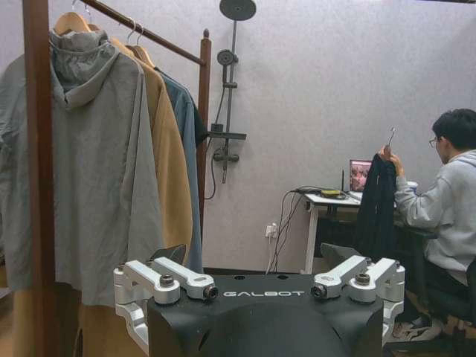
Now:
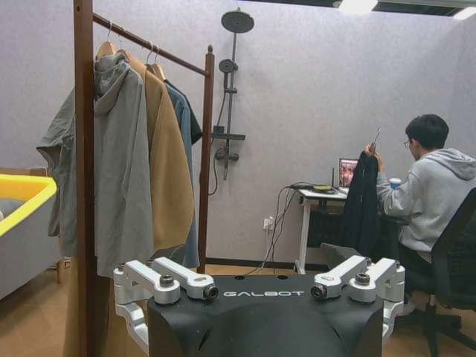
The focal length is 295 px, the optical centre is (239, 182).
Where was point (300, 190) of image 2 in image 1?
[307, 195]
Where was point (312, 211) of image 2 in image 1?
[320, 218]
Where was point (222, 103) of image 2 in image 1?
[220, 98]
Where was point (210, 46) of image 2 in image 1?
[206, 30]
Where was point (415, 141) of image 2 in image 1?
[445, 140]
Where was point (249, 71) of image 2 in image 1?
[250, 63]
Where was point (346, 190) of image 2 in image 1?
[359, 195]
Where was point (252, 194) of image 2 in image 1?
[253, 199]
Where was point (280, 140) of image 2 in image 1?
[285, 140]
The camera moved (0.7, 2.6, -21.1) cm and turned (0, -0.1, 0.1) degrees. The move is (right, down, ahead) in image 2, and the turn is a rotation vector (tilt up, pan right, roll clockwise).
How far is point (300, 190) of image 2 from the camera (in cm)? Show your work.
Same point in image 1: (307, 195)
Lens distortion: small
With the camera's turn undone = (307, 195) rotated by (0, 0.1, -0.1) degrees = (308, 195)
Parallax in x = 308 - 300 = 8 px, too small to triangulate
Estimated depth ≈ 213.0 cm
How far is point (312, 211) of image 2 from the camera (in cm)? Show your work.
Same point in image 1: (320, 218)
Lens distortion: small
With the camera's turn undone = (320, 218) rotated by (0, 0.1, -0.1) degrees = (321, 218)
Parallax in x = 321 - 312 = 9 px, too small to triangulate
Estimated depth ≈ 224.9 cm
